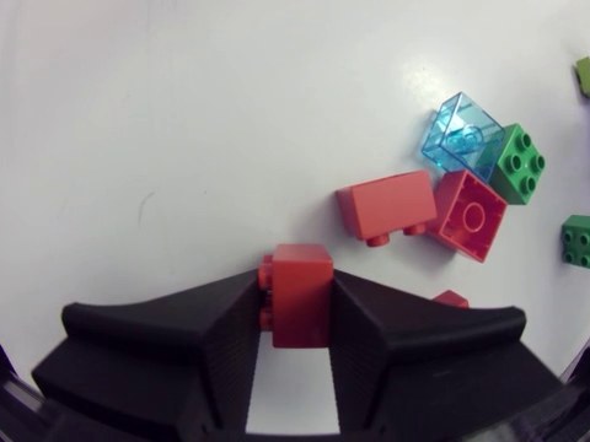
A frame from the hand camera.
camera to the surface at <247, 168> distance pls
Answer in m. 0.124m
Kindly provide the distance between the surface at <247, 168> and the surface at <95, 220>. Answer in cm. 9.1cm
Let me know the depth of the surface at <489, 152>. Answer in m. 0.104m
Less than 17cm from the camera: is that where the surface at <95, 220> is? yes
